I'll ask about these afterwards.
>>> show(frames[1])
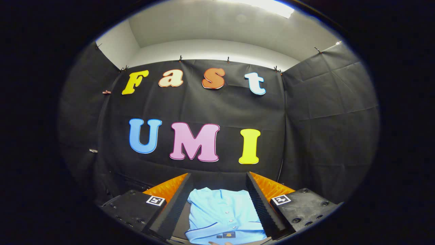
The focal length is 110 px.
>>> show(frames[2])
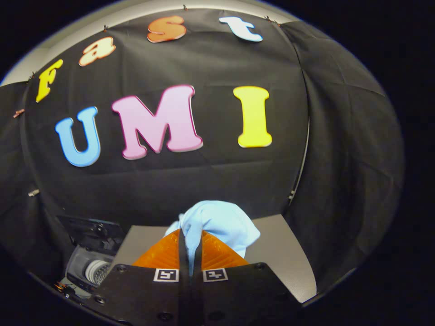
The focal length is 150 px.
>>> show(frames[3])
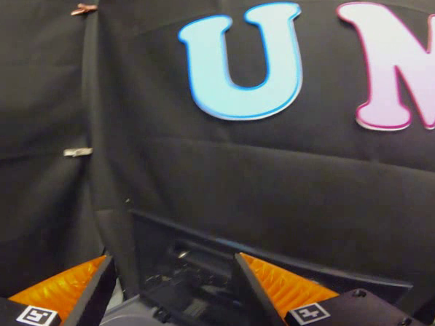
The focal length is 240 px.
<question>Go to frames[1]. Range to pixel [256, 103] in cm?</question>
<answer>86.1 cm</answer>
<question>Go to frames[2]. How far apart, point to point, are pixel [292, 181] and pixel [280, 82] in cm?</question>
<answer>57.3 cm</answer>
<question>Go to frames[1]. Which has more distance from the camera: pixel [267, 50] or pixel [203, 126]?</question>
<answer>pixel [267, 50]</answer>
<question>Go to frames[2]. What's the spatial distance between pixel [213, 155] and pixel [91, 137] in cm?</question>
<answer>57.0 cm</answer>
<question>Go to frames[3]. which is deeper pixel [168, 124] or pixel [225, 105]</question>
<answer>pixel [168, 124]</answer>
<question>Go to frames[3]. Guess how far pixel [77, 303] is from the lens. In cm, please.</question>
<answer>7.5 cm</answer>
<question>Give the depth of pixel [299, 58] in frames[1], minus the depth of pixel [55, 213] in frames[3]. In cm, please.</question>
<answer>73.7 cm</answer>
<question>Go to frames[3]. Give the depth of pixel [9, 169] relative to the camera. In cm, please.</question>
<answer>60.6 cm</answer>
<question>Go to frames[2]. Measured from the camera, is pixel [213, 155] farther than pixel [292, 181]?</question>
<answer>no</answer>
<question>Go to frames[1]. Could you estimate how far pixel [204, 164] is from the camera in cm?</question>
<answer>71.7 cm</answer>
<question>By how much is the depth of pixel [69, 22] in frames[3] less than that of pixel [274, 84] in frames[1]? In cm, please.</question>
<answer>22.3 cm</answer>
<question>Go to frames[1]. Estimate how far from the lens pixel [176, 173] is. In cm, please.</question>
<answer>68.1 cm</answer>
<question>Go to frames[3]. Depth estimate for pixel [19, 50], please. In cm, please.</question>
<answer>55.8 cm</answer>
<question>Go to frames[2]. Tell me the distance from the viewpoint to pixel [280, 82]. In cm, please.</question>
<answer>54.7 cm</answer>
